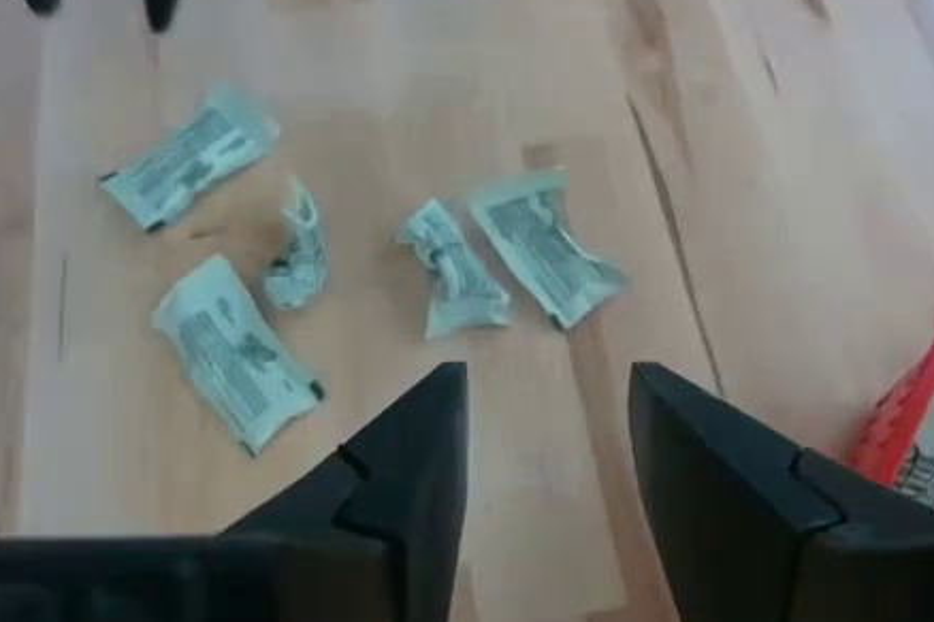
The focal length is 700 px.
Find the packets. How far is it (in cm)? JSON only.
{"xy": [455, 269], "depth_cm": 22.3}
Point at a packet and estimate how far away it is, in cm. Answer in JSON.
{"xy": [928, 461], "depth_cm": 19.5}
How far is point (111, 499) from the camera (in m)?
0.209
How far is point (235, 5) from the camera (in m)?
0.275
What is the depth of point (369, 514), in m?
0.062
